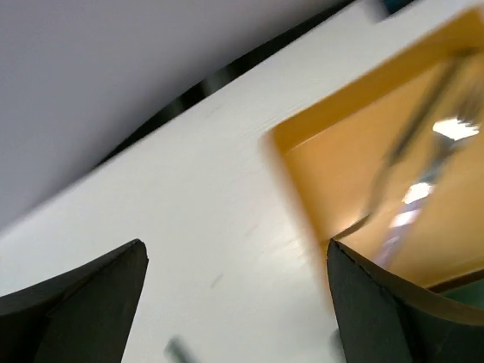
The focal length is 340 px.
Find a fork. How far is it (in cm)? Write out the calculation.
Location: (453, 132)
Opposite edges: (388, 228), (483, 87)
Span in pixels = sqrt((483 - 388)^2 + (228 - 87)^2) = 170 px
Physical span: about 14.1 cm
Distance = focal length * physical span / span in pixels = 340 * 14.1 / 170 = 28.2 cm
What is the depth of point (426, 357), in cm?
6.7
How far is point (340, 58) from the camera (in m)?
0.341
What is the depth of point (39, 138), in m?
0.378
